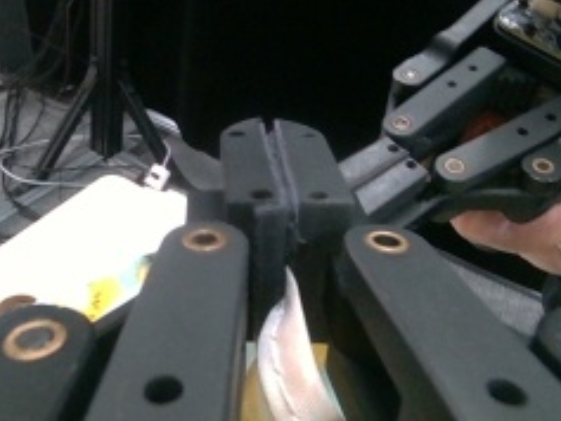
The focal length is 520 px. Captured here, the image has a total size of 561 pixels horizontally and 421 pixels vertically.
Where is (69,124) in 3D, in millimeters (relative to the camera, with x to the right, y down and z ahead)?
(-689, -282, 1618)

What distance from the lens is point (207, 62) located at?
1558mm

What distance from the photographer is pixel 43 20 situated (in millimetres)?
1719

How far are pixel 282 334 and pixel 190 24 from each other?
5.076 ft

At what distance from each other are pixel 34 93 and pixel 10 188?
579 millimetres

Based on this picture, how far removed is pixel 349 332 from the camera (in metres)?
0.082

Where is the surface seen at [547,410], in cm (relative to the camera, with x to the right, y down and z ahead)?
(2.6, 2.0, 5.3)

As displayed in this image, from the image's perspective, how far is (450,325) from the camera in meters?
0.066

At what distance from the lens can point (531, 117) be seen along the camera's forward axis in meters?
0.161

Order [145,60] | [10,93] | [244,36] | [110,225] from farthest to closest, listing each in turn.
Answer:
[10,93] → [145,60] → [244,36] → [110,225]

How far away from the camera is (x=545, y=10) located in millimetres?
175

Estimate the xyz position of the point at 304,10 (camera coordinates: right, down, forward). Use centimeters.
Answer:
(5.9, -53.5, 138.6)

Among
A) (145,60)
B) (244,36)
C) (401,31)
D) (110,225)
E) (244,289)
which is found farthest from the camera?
(145,60)

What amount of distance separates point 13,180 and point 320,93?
3.238 ft

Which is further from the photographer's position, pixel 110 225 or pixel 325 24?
pixel 325 24

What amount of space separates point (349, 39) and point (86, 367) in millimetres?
1421

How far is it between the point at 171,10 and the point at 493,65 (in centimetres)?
149.7

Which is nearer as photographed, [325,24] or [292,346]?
[292,346]

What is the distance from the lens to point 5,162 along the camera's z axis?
1.602 meters

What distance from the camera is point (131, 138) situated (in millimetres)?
1800

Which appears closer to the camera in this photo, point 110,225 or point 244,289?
point 244,289

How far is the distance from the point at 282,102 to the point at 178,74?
1.154ft

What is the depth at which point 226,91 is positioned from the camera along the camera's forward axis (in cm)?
159.3
